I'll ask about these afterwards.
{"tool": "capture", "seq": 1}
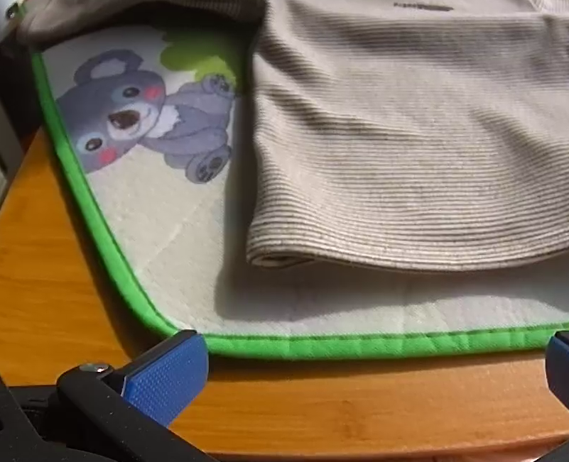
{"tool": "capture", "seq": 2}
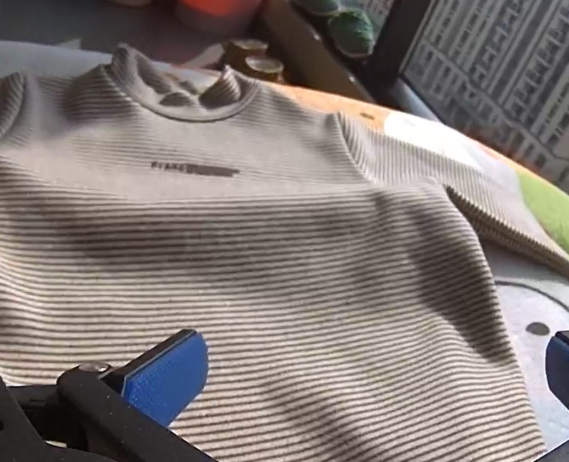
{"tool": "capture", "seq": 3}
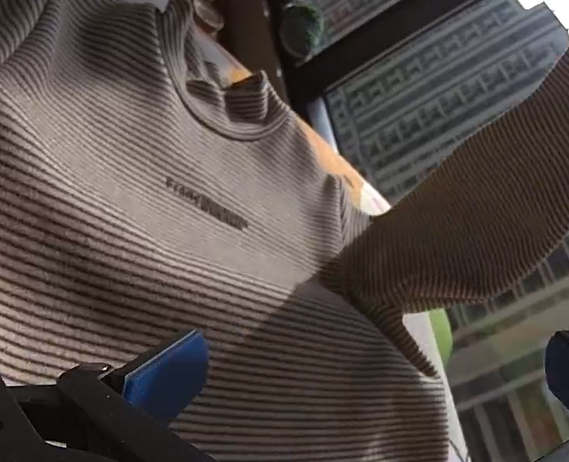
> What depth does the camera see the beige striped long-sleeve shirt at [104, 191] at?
roughly 17.9 cm
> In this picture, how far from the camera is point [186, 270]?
roughly 19.0 cm
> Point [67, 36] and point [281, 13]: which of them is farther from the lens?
point [281, 13]
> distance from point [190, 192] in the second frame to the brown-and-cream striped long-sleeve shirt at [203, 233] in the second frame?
roughly 2.5 cm
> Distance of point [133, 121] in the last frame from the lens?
roughly 21.5 cm
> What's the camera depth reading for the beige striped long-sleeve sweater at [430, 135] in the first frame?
roughly 33.9 cm
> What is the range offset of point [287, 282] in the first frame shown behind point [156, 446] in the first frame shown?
roughly 20.2 cm
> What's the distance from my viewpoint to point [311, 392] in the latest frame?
roughly 22.2 cm
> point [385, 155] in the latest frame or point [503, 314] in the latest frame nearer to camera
point [503, 314] in the latest frame
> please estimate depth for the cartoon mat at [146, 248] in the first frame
roughly 29.1 cm
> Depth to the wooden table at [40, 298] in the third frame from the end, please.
roughly 27.4 cm
